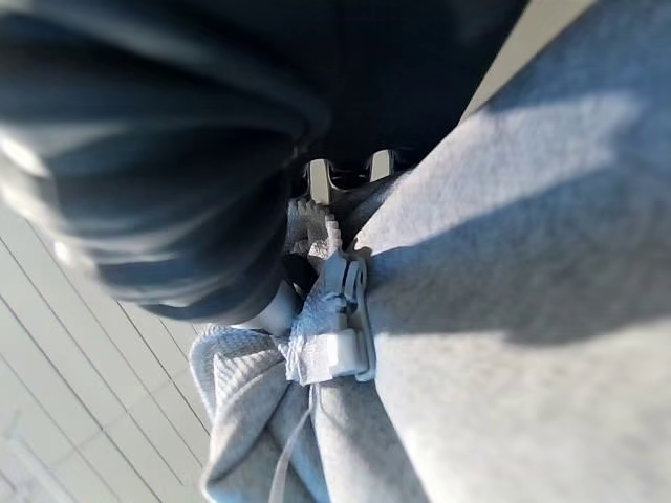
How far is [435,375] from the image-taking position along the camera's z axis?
71 millimetres

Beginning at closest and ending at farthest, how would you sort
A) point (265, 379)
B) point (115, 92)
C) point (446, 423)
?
point (115, 92) < point (446, 423) < point (265, 379)

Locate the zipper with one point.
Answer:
(346, 314)

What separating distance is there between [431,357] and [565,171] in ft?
0.146

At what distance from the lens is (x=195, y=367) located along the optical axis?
11.9cm

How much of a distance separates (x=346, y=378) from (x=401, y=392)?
0.015 meters

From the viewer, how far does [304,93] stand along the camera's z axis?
0.187 ft

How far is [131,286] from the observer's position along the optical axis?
2.64 inches

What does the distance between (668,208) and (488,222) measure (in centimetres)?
2.6

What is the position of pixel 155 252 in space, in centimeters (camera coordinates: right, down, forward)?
(-3.1, -0.3, 6.2)

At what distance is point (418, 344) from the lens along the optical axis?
0.263 feet

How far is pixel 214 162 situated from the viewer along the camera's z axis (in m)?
0.055

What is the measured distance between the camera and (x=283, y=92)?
0.179ft

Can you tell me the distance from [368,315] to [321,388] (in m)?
0.022

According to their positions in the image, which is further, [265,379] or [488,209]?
[265,379]

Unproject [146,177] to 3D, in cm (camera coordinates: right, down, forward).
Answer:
(-2.6, -1.4, 5.0)

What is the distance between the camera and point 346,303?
0.273ft

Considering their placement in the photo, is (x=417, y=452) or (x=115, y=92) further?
(x=417, y=452)
